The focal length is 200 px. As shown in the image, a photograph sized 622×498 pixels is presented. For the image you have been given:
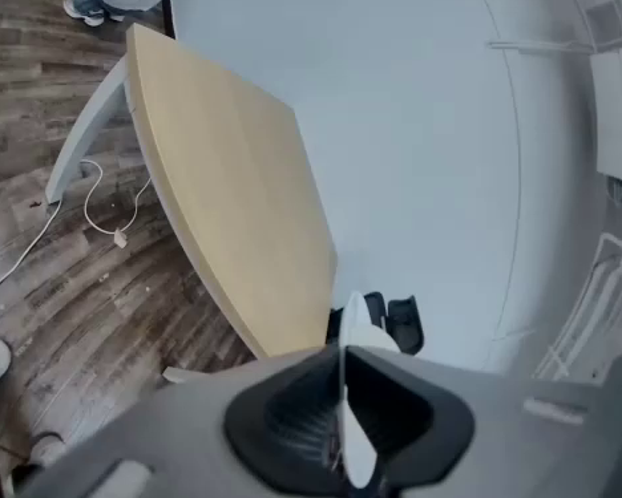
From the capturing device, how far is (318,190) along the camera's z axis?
1223 mm

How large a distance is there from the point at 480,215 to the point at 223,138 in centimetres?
147.5

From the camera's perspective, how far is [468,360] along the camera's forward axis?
1.653 metres

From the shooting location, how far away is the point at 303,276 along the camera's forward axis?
75.7 cm

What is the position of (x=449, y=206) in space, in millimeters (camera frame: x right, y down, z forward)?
(878, -276, 1086)

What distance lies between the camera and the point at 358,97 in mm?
945

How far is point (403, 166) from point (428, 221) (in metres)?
0.391

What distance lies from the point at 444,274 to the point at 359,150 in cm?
106.7

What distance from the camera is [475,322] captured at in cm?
142.0

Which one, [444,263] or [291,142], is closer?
[291,142]

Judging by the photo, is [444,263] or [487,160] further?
[444,263]

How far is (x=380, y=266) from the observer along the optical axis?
1.360 meters

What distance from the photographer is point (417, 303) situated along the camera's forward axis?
4.724 feet

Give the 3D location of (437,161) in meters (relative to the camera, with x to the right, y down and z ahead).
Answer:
(0.743, -0.529, 0.995)

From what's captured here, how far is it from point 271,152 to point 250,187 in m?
0.250

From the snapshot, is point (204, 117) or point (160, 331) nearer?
point (204, 117)

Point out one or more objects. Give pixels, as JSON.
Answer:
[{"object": "white table leg", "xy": [89, 138]}]

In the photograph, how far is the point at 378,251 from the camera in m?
1.319
